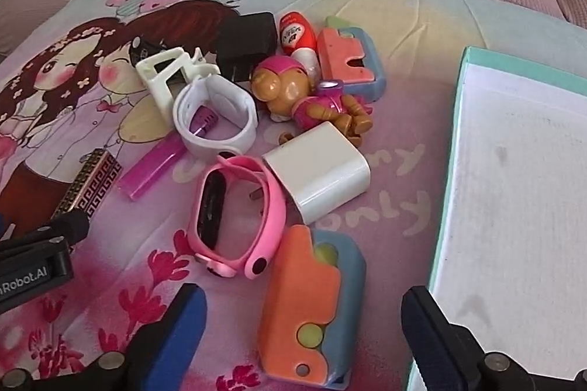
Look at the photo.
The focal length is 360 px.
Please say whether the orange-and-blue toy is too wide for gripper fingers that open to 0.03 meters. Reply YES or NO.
YES.

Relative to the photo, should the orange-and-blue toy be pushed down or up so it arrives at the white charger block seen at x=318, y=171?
Up.

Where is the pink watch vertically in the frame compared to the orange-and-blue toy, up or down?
Up.

